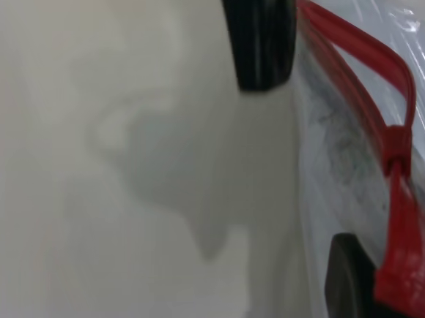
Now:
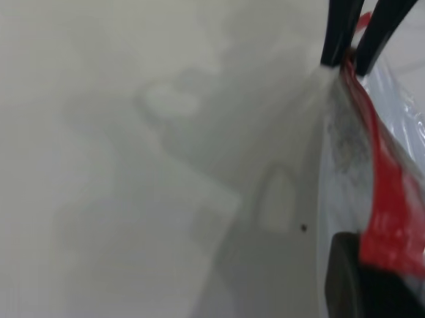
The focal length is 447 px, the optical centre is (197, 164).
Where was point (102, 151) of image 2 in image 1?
[66, 211]
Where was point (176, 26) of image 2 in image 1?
[110, 36]
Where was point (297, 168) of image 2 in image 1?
[283, 165]
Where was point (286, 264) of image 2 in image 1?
[295, 282]
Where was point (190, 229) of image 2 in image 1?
[182, 274]
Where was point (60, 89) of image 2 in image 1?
[2, 152]
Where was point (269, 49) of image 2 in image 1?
[220, 30]
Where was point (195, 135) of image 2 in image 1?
[162, 161]
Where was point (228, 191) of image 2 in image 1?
[213, 216]
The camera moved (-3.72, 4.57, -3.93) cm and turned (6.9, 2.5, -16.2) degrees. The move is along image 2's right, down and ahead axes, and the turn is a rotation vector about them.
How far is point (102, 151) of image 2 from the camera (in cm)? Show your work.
Same point in image 1: (66, 211)
Lens distortion: small
Corrected for the turn = (66, 211) rotated by (-6.9, -2.5, 16.2) degrees = (27, 224)
Disparity in x = 27 - 102 = -75 px
Pixels from centre = 27 - 197 = -170 px
Depth = (focal length * move right - pixels from centre * move ahead) / disparity = (447 * (-3.72) - (-170) * (-3.93)) / (-75) = (-1662.84 - 668.1) / (-75) = -2330.94 / (-75) = 31.1 cm
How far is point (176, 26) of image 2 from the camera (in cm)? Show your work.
Same point in image 1: (110, 36)
Lens distortion: small
Corrected for the turn = (110, 36) rotated by (-6.9, -2.5, 16.2) degrees = (124, 70)
Disparity in x = 124 - 176 = -52 px
Pixels from centre = 124 - 197 = -73 px
Depth = (focal length * move right - pixels from centre * move ahead) / disparity = (447 * (-3.72) - (-73) * (-3.93)) / (-52) = (-1662.84 - 286.89) / (-52) = -1949.73 / (-52) = 37.5 cm
